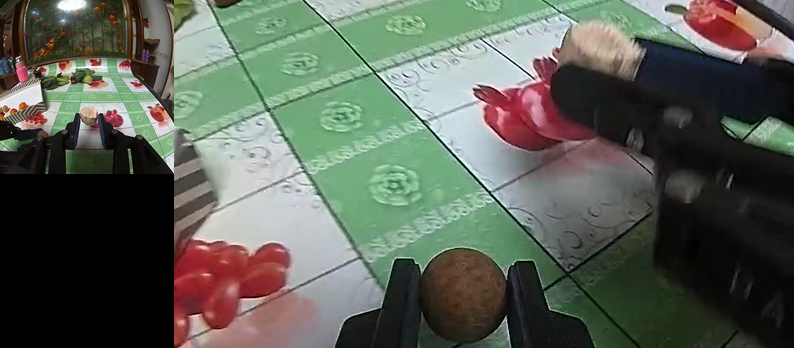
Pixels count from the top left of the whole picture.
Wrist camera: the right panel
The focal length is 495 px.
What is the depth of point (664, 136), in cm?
9.9
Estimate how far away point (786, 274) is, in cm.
6.2
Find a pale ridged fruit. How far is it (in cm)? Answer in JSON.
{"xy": [600, 44], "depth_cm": 14.6}
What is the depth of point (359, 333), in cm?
9.2
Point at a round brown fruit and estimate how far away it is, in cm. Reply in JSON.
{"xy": [464, 306], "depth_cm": 11.0}
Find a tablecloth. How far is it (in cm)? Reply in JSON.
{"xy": [339, 118], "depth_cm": 22.5}
